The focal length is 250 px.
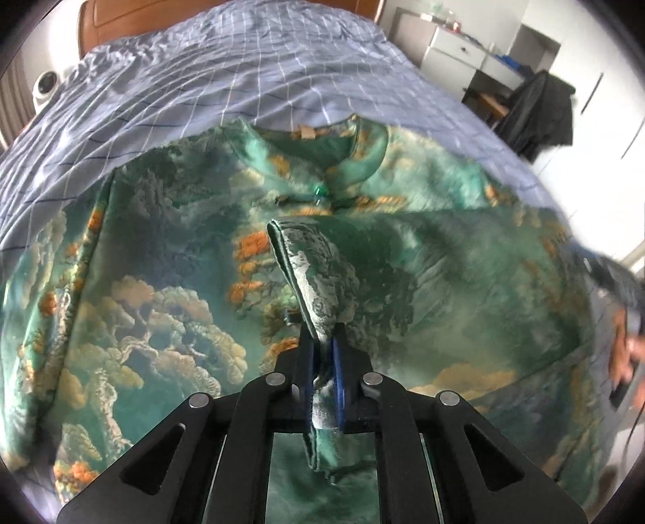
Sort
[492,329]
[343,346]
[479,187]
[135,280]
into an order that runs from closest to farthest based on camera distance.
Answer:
1. [343,346]
2. [135,280]
3. [492,329]
4. [479,187]

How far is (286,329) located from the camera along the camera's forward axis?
131mm

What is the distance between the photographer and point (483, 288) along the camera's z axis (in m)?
0.16

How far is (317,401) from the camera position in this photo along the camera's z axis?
0.292ft

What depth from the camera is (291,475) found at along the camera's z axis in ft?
0.29

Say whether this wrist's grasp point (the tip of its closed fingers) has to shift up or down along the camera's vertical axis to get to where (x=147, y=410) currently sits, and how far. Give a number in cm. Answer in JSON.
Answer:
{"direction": "down", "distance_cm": 3.7}

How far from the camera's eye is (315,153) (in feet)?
0.66

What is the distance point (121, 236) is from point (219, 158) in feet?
0.32

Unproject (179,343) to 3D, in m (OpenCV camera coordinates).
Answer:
(-0.075, 0.039, 0.112)

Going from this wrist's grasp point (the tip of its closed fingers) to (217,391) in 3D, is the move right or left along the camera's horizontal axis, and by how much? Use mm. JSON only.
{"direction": "left", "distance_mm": 51}

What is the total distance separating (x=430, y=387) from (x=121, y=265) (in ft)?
0.66

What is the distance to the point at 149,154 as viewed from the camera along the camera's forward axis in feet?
0.50

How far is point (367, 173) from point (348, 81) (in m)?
0.33

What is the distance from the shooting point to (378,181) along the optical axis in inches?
7.74

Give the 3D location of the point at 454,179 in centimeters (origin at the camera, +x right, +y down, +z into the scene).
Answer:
(13.0, -8.8, 20.9)

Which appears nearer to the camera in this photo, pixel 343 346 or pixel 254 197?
pixel 343 346

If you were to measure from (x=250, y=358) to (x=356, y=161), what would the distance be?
18.0 cm

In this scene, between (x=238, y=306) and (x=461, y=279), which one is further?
(x=461, y=279)

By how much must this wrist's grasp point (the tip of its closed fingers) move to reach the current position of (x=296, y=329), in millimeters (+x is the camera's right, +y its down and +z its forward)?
(-14, -2, 2)

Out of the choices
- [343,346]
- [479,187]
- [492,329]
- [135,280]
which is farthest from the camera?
[479,187]

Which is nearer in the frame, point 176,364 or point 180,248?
point 176,364

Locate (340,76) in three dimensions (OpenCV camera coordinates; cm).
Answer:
(3.7, -38.0, 38.5)

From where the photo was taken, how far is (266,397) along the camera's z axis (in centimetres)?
6.7

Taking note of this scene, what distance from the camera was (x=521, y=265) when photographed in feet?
0.56

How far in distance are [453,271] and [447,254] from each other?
1.3 cm

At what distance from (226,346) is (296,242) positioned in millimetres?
66

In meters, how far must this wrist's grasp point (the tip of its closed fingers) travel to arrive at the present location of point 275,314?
0.03
